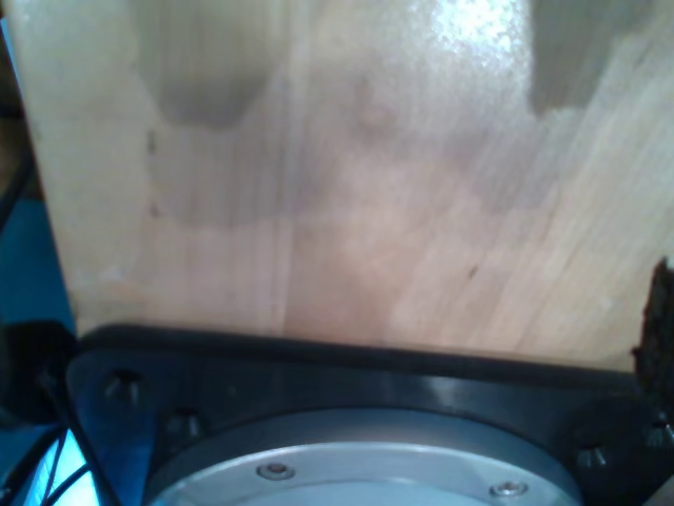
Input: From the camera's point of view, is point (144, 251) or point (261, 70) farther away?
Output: point (144, 251)
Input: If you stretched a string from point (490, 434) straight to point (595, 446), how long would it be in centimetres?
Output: 3.3 cm
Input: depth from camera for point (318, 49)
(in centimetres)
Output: 9.5 cm
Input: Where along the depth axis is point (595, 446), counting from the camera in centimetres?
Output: 15.7 cm
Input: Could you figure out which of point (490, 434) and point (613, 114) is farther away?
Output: point (490, 434)
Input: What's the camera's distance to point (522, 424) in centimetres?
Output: 15.0 cm
